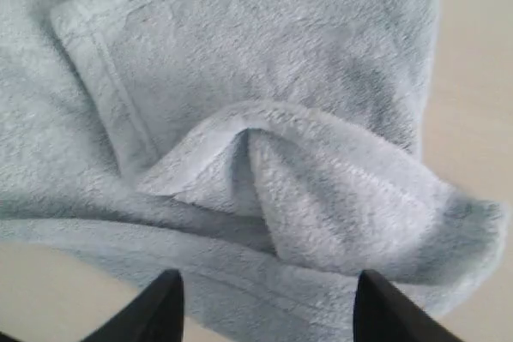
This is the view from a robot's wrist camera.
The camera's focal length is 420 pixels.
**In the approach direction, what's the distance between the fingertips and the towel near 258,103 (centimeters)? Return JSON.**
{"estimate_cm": 10.9}

